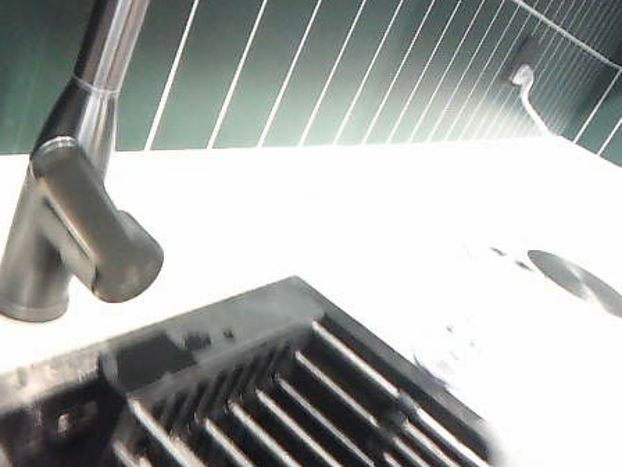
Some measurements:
Give me the depth of the spot at pixel (565, 52). (Unit: centimeters)
=> 137 cm
Give me the depth of the spot at pixel (238, 60). (Unit: centimeters)
=> 53 cm
Checking: how far is the spot at pixel (249, 328) from my camera right now? (Unit: centimeters)
=> 44 cm
How far away from the viewer does the spot at pixel (14, 380) sit? (Unit: centimeters)
=> 31 cm
How far back from the lens is the spot at pixel (562, 248)? (Unit: centimeters)
=> 104 cm
